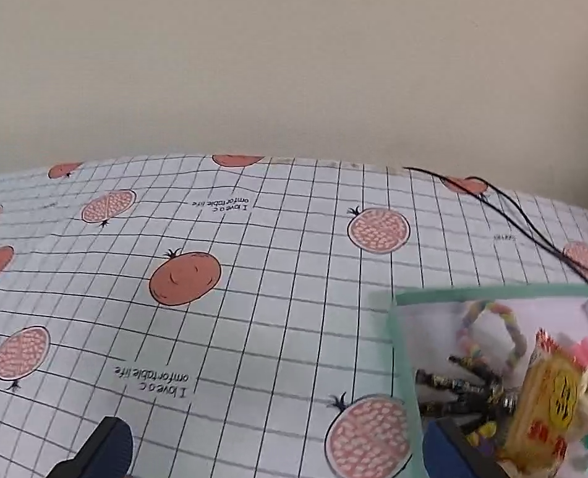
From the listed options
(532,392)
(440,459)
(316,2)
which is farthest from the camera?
(316,2)

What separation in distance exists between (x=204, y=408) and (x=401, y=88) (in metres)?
0.422

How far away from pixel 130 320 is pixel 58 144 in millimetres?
452

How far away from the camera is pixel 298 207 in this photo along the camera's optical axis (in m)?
0.413

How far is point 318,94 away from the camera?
0.472 m

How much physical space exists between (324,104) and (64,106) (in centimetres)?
41.5

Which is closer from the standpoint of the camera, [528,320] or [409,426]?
[409,426]

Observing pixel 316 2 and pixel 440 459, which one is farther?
pixel 316 2

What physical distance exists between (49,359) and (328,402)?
0.249 m

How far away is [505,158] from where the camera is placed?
46.9cm

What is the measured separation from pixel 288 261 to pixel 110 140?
400 millimetres

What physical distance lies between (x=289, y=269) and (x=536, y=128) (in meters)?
0.390

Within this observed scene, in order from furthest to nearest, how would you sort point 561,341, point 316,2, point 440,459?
point 316,2 → point 561,341 → point 440,459

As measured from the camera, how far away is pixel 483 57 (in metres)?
0.392

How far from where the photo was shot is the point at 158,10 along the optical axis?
41.7cm

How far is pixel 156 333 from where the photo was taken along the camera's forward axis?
11.77 inches

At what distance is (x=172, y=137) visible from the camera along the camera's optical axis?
0.543m

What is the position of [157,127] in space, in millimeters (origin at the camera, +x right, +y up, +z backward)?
(-200, 176, -534)

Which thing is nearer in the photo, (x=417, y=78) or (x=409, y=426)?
(x=409, y=426)

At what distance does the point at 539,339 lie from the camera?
8.41 inches

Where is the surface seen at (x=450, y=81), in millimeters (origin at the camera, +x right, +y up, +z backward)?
(194, 206, -425)

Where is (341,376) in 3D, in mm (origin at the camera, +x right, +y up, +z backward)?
(36, -100, -266)

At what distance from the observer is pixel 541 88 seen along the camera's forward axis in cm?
39.1
